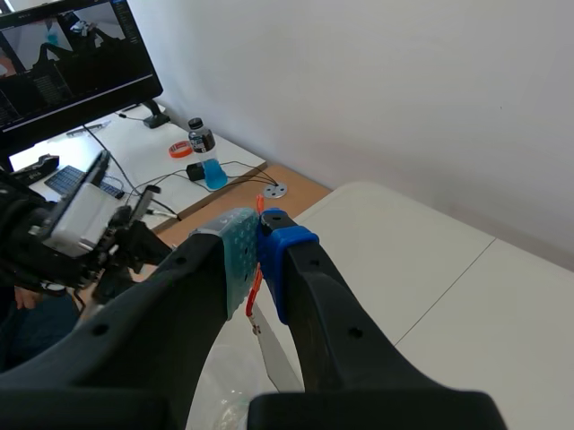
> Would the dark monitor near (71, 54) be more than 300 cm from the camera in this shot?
No
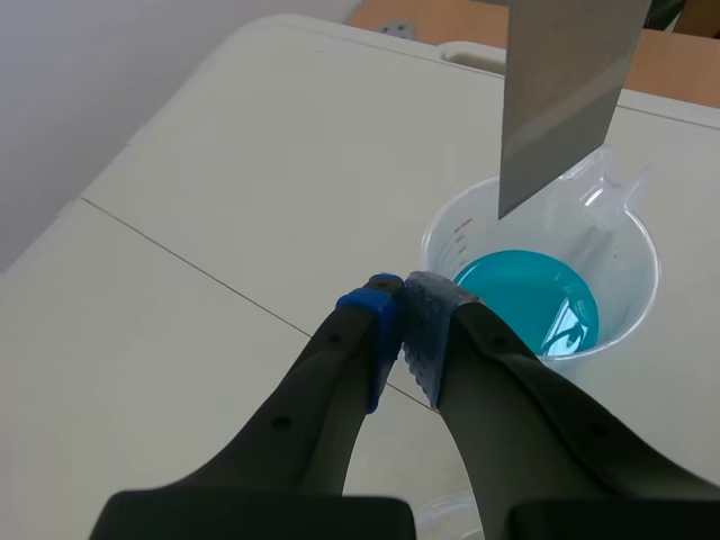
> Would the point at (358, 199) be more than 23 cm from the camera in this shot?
Yes
